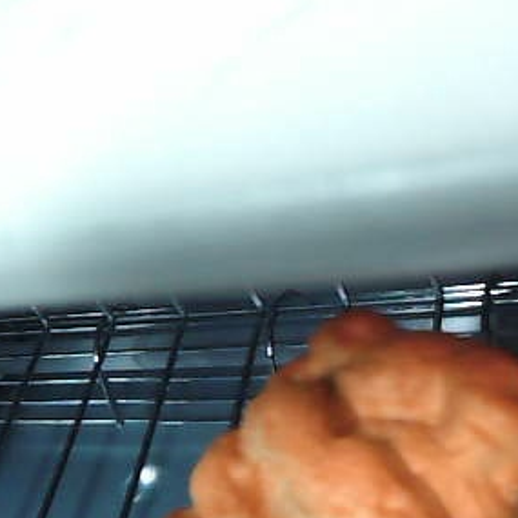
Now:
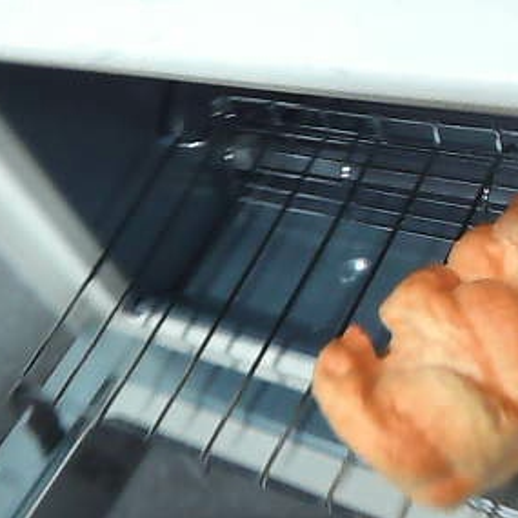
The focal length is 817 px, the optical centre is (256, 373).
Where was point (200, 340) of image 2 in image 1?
out of view
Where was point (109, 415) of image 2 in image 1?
out of view
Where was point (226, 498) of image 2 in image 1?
out of view
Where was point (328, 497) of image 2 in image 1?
out of view
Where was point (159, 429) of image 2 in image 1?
out of view
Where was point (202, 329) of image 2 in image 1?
out of view
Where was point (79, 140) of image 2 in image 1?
out of view
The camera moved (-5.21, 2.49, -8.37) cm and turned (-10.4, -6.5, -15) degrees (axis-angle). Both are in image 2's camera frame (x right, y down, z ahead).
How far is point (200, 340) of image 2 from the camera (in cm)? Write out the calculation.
In image 1: out of view, so can't triangulate
Depth by eye ≈ 33.7 cm
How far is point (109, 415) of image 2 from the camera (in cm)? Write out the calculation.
In image 1: out of view, so can't triangulate
Depth by eye ≈ 39.2 cm
